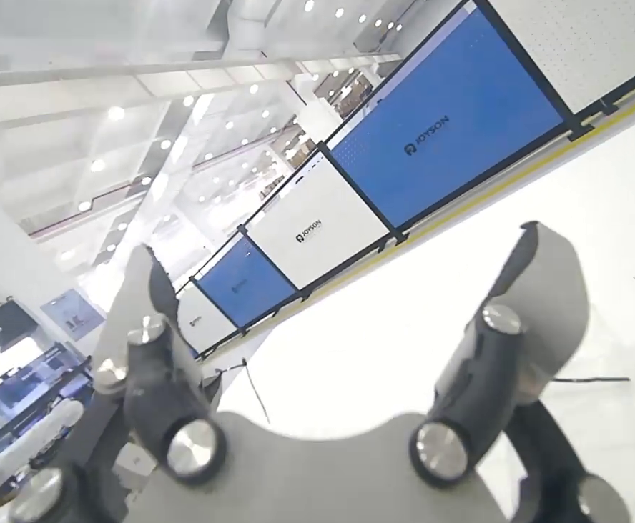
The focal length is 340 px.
Question: The surface at (x=623, y=312) and the surface at (x=354, y=213): which one is nearer to the camera?
Answer: The surface at (x=623, y=312)

Question: How far does the surface at (x=296, y=15) lie from the point of view of this shot?
Answer: 8.08 meters

Question: i need the depth for the surface at (x=109, y=57)
Answer: 6.23 meters

Question: depth of the surface at (x=480, y=42)
Answer: 1.83 meters

